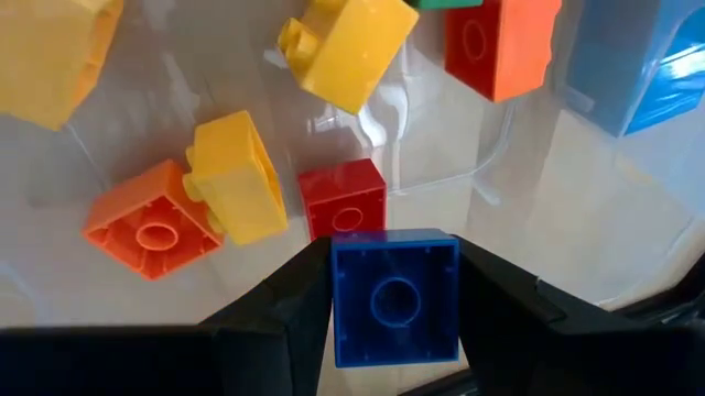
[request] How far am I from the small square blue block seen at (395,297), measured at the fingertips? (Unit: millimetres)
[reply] That's about 18 millimetres.
